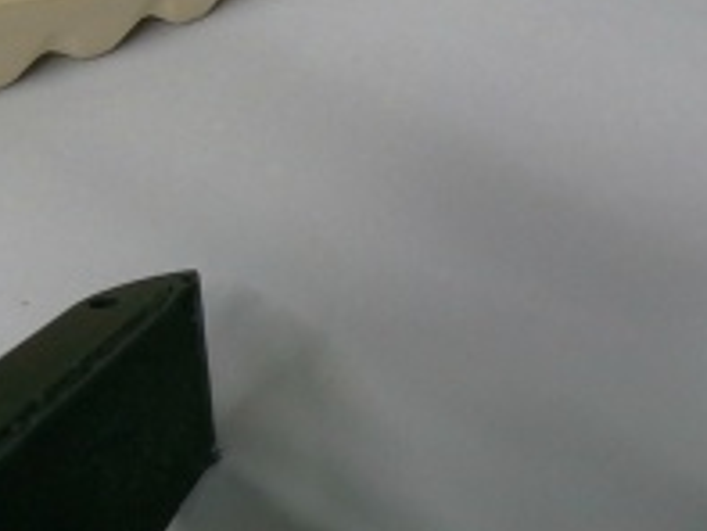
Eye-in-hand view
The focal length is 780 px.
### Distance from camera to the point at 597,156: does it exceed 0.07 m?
yes

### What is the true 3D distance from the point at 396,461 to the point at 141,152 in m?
0.066

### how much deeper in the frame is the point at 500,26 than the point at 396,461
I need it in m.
0.024

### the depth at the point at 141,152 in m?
0.134

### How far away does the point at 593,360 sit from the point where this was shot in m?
0.106

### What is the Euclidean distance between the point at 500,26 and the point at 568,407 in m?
0.066

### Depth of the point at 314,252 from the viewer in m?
0.121

